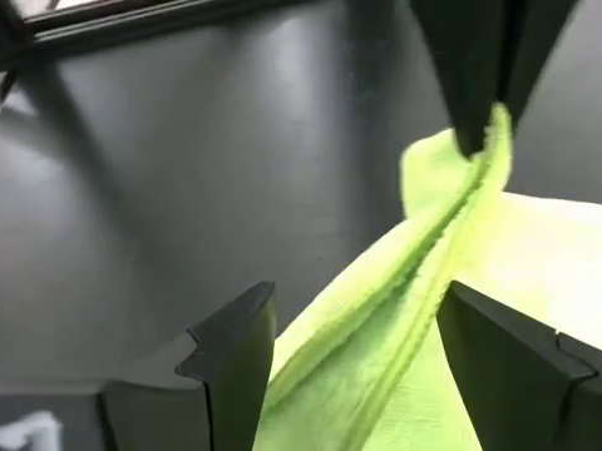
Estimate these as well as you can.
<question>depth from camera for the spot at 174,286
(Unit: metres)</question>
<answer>0.201</answer>
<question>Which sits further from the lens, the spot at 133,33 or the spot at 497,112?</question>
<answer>spot at 133,33</answer>
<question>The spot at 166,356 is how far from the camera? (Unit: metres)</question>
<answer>0.066</answer>
